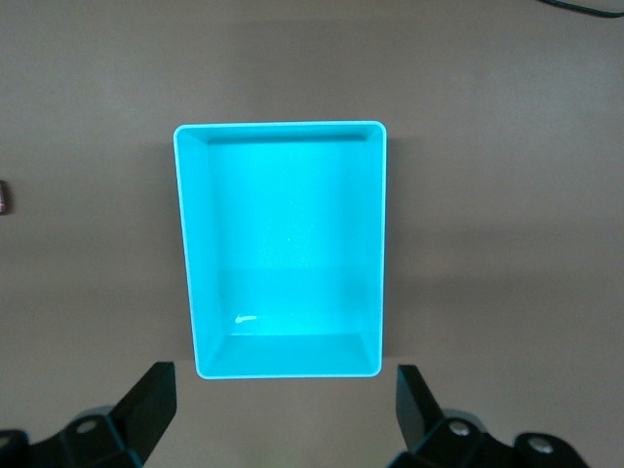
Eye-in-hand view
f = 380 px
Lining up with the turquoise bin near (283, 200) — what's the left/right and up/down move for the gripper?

2.9 cm to the left, then 6.6 cm up.

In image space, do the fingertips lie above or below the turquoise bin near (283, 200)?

Below.

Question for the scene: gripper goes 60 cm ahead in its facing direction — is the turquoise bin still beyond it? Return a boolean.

False

